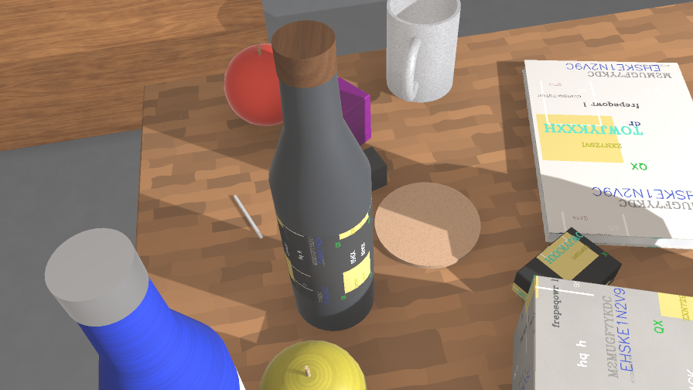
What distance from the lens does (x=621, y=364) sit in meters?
0.332

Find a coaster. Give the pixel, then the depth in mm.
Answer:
(427,225), 494 mm

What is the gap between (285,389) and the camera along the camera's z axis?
1.160 ft

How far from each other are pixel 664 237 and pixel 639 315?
141 millimetres

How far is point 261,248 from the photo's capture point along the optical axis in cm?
49.3

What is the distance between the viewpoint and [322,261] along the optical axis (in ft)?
1.223

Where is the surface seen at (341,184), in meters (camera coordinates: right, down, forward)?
(-0.003, -0.006, 0.332)

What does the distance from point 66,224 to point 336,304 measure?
1.497 meters

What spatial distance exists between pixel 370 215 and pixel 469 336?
0.423 ft

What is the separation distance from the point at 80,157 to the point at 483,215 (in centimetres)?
165.2

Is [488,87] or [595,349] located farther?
[488,87]

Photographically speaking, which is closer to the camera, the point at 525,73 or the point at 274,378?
the point at 274,378

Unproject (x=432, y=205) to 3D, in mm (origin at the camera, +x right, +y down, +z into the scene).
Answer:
(72, 9, 507)

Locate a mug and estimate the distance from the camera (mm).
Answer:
[423, 45], 545 mm

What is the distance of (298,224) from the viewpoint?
0.349 metres

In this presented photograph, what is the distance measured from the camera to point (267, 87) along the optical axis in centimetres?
53.2

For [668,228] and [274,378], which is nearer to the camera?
[274,378]

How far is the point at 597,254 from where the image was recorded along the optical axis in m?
0.443

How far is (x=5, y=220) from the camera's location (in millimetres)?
1717

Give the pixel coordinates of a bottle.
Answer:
[321,184]
